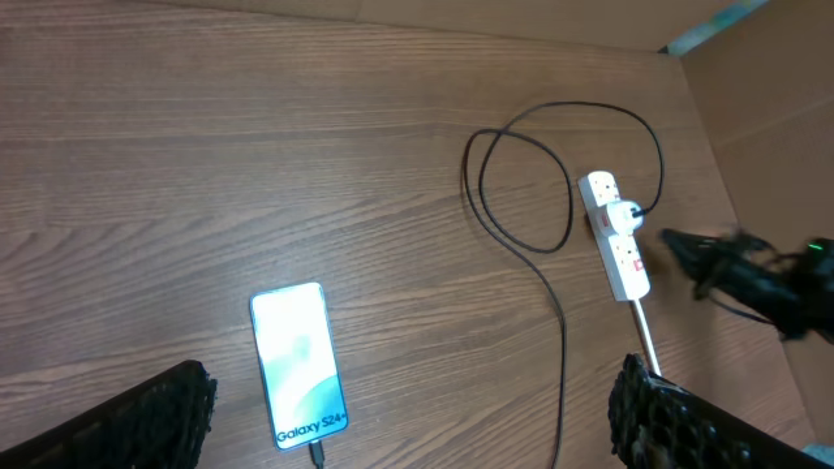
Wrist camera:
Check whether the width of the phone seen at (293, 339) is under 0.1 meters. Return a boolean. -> True
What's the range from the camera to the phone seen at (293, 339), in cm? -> 44.5 centimeters.
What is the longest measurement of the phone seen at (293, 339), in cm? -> 16.0 centimeters.
